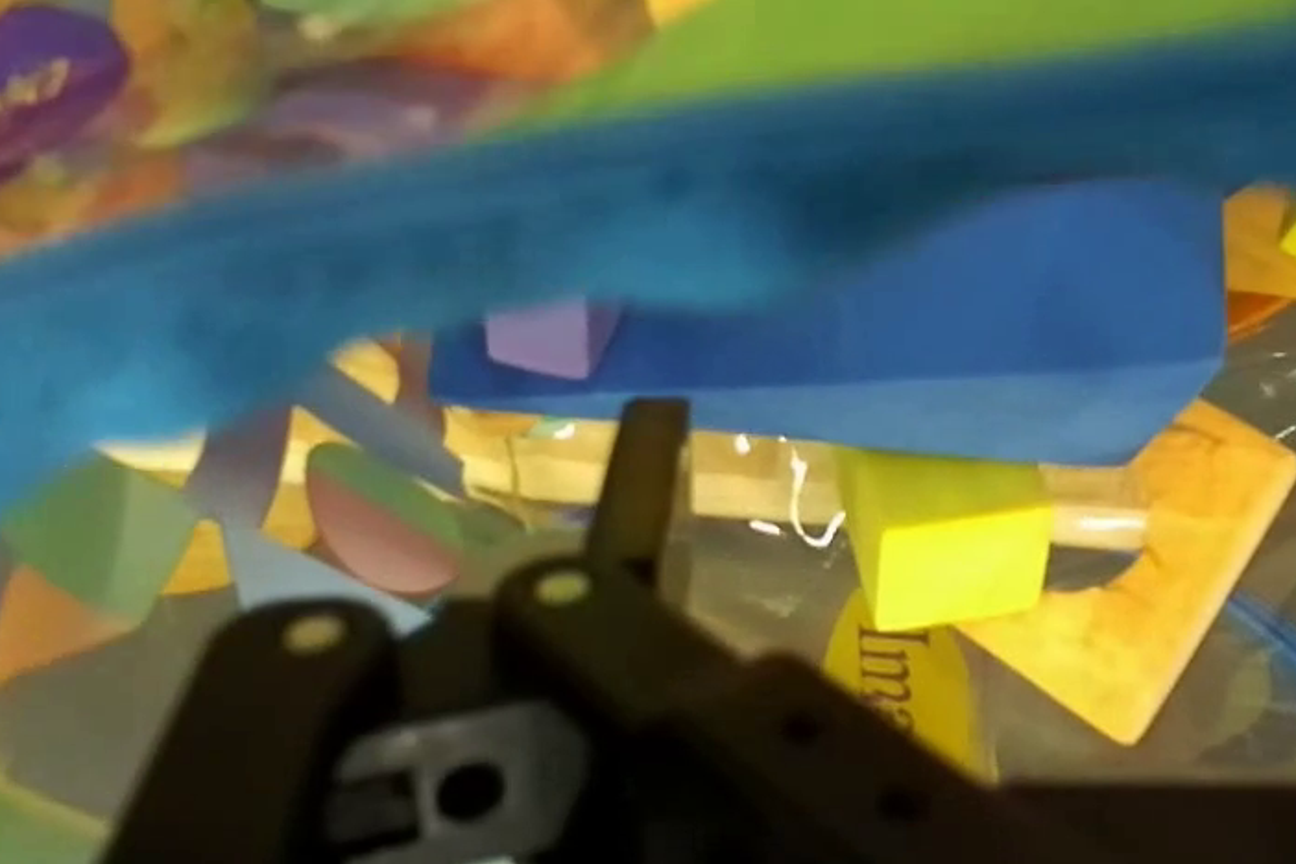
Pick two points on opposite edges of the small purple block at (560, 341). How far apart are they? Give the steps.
True size: about 2.4 cm
Endpoints: (486, 341), (608, 341)
Apparent size = 608 - 486 = 122 px
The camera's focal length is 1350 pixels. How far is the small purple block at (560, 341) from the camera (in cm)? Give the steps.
Depth = focal length * true size / apparent size = 1350 * 2.4 / 122 = 26.6 cm
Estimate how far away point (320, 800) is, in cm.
8.8
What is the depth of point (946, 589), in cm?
28.6
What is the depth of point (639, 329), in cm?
26.0
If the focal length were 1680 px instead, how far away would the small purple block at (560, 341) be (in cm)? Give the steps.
Depth = focal length * true size / apparent size = 1680 * 2.4 / 122 = 33.0 cm
